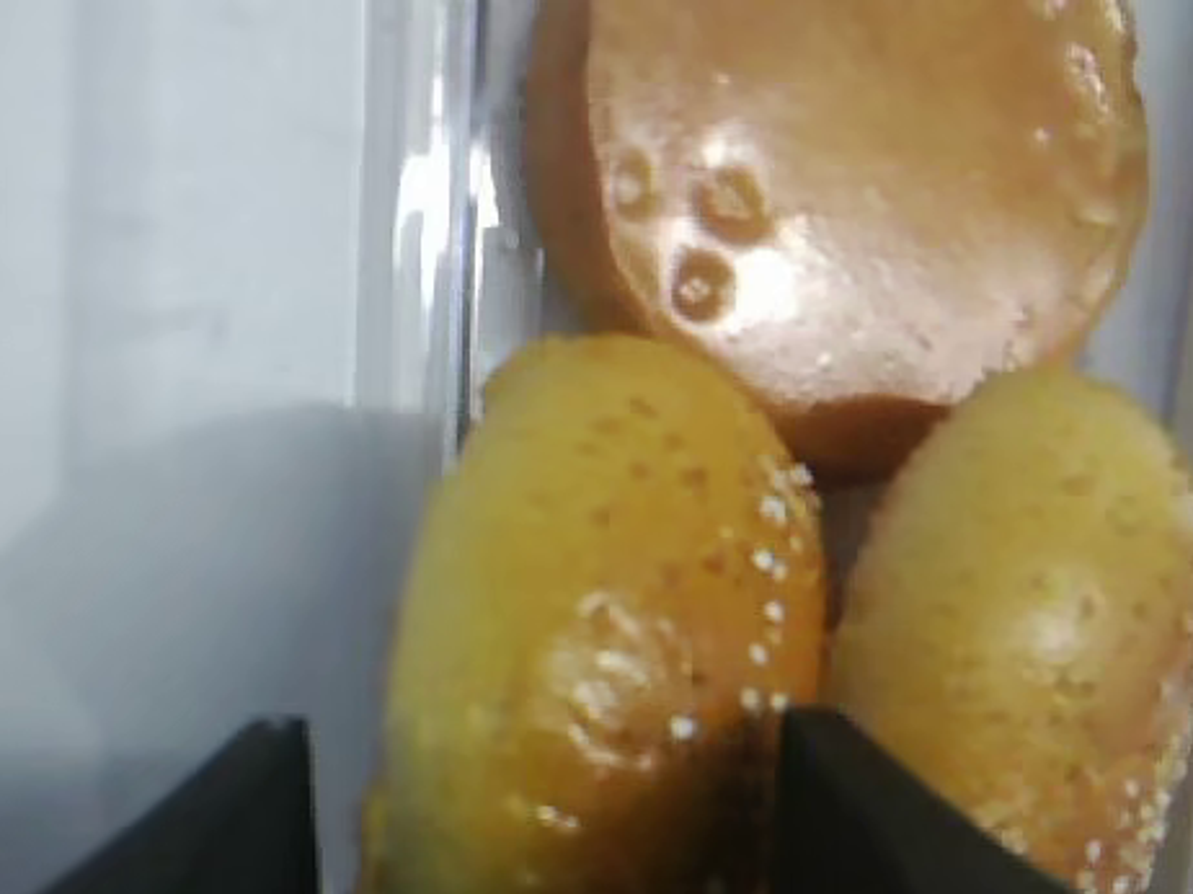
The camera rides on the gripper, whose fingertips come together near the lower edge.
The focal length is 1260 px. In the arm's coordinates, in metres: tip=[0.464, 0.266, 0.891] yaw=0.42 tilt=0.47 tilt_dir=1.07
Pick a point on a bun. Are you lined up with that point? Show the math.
Bun: at (863, 200)
Where the gripper would land: (540, 853)
Gap right in the image ≈ 0.063 m
Gap up in the image ≈ 0.070 m
Image right, in the arm's axes = (cos(yaw), sin(yaw)) = (cos(0.42), sin(0.42)) = (0.913, 0.408)
Image up, in the arm's axes = (-sin(yaw), cos(yaw)) = (-0.408, 0.913)
Move = gap right × image right + gap up × image up = 0.063 × (0.913, 0.408) + 0.070 × (-0.408, 0.913) = (0.029, 0.090) m
New position = tip + move = (0.464, 0.266) + (0.029, 0.090) = (0.493, 0.356) m
Distance to move = √(0.029² + 0.090²) = 0.095 m
Lined up (within 0.02 m)? 0.095 ≥ 0.02, so no
